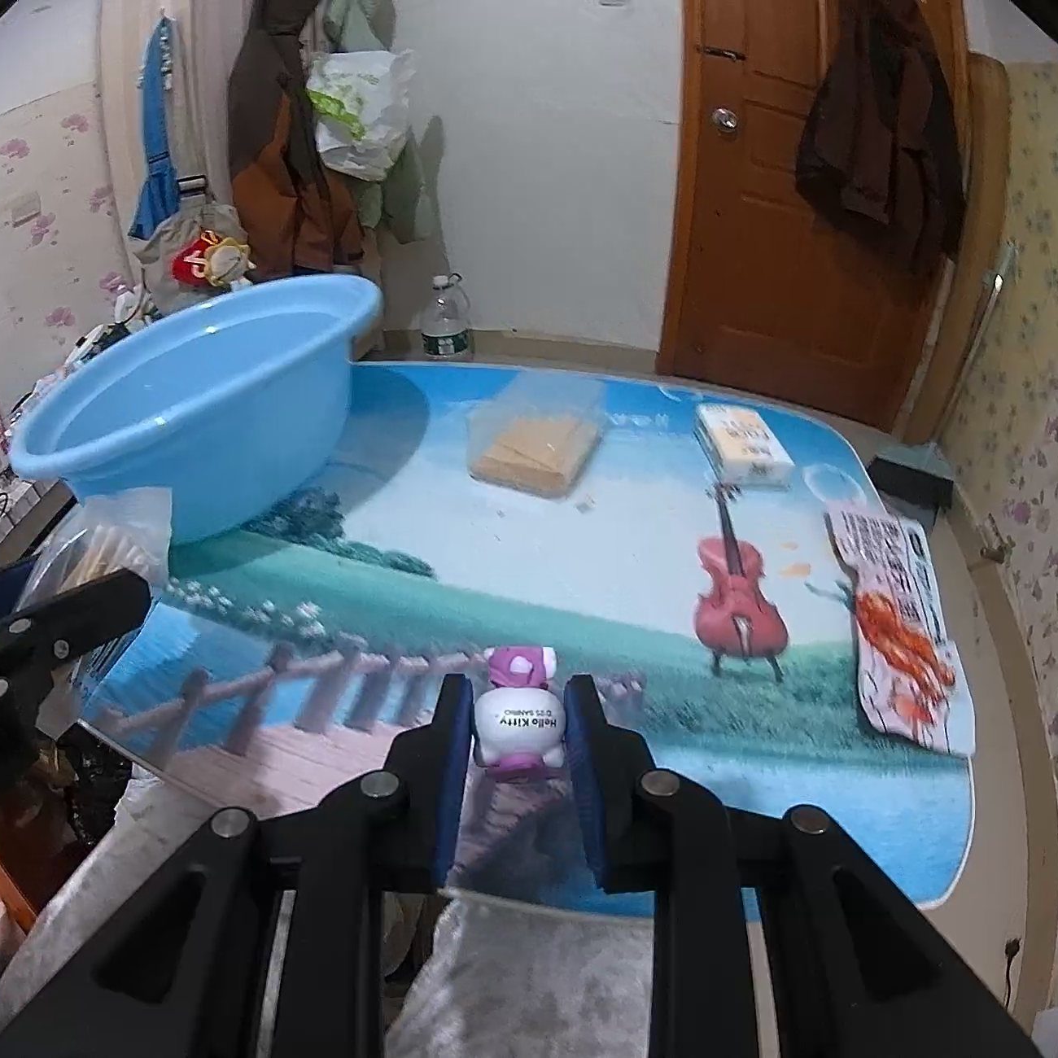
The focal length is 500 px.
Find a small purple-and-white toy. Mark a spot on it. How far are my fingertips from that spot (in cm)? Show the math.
Where the fingertips would meet: at (518, 695), depth ≈ 12.9 cm
Small purple-and-white toy: at (515, 718), depth ≈ 11.1 cm
Forward = object depth - fingertip depth = 11.1 - 12.9 = -1.8 cm
Right of the fingertips ≈ -0.1 cm
Down from the fingertips ≈ 0.0 cm
Straight-line distance = sqrt(forward^2 + right^2 + down^2) = sqrt((-1.8)^2 + (-0.1)^2 + 0.0^2) = 1.8 cm
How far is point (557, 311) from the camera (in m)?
1.510
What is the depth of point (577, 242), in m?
1.317
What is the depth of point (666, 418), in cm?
33.0
